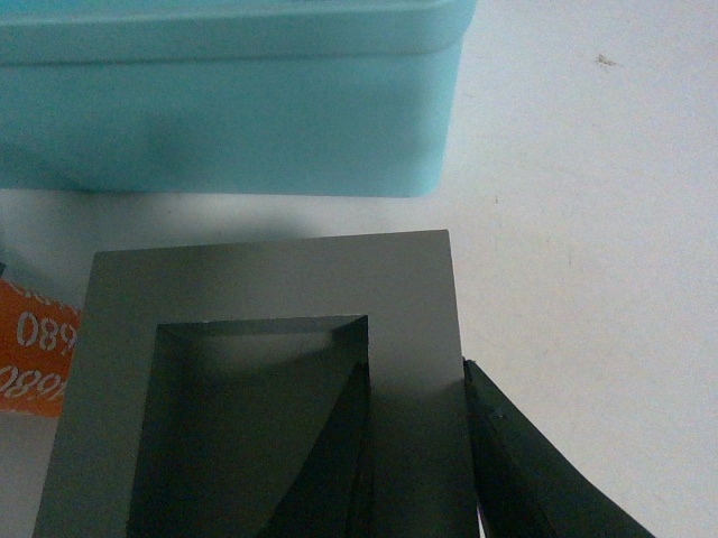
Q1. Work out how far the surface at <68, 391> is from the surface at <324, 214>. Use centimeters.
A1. 13.3

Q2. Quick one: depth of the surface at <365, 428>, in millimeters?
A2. 79

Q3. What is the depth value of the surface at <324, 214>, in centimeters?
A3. 21.0

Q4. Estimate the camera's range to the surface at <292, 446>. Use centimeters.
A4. 10.1

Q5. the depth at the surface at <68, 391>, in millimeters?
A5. 98

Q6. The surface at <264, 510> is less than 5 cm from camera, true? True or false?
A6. false

